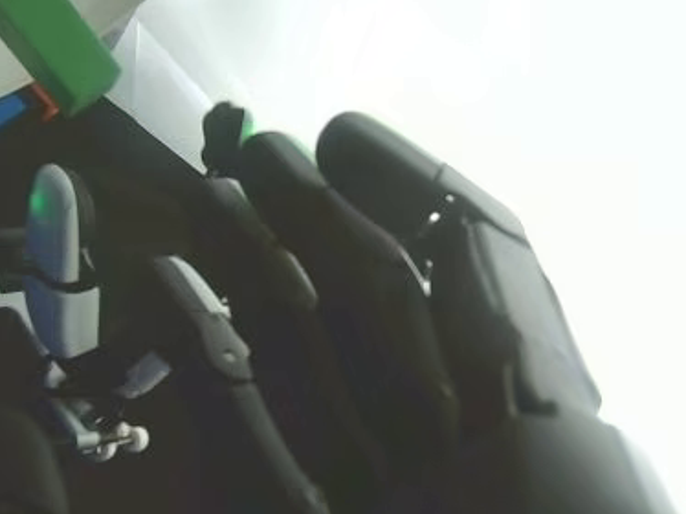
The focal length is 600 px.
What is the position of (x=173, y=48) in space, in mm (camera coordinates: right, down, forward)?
(-142, -173, 519)

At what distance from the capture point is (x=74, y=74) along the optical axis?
0.888 ft

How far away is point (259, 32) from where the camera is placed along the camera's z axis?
0.48m

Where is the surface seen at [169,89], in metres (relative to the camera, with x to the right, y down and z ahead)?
(-0.152, -0.146, 0.539)

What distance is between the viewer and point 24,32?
26.4 cm

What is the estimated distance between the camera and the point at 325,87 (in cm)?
49.3

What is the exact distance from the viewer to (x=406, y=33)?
0.44 m

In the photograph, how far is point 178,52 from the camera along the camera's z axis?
51.9cm

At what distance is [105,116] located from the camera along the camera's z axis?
51.4cm

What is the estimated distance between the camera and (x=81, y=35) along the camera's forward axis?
27.2 centimetres

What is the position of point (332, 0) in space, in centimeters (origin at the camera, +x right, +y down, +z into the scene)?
(-0.8, -18.0, 44.6)

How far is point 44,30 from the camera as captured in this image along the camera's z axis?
26.7cm
